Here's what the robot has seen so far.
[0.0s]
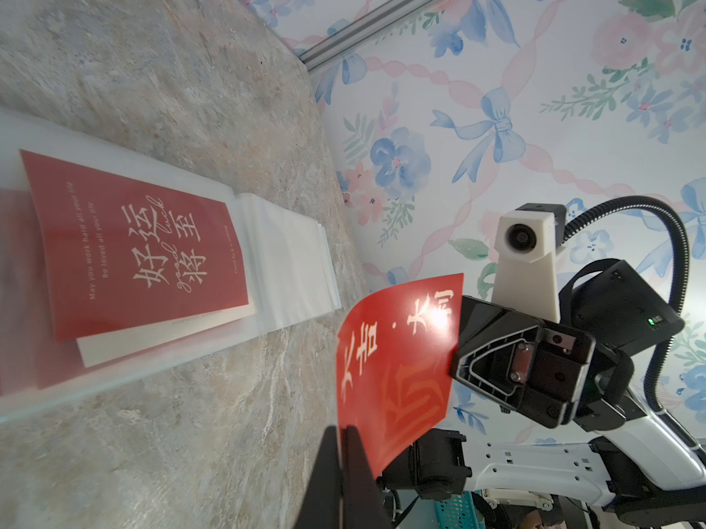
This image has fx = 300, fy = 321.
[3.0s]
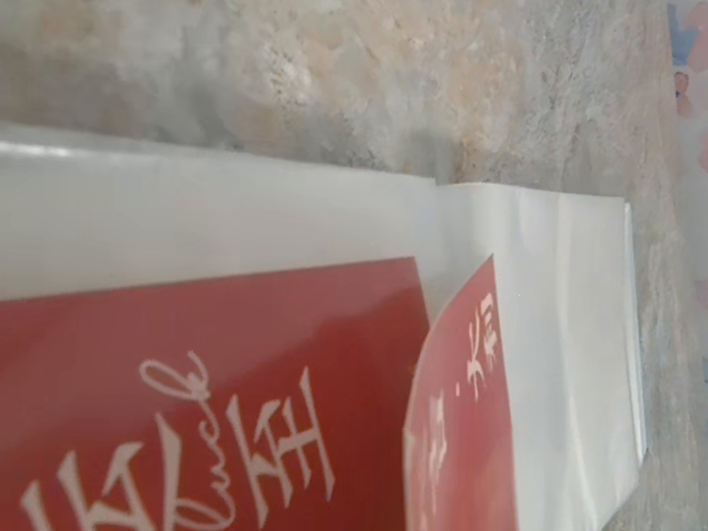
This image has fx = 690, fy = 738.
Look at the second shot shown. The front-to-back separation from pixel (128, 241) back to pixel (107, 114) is 26 mm.
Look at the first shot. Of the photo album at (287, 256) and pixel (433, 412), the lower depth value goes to pixel (433, 412).
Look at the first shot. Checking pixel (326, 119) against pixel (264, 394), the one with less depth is pixel (264, 394).
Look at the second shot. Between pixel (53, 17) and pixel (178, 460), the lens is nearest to pixel (178, 460).
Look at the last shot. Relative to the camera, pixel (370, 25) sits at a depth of 204 mm.
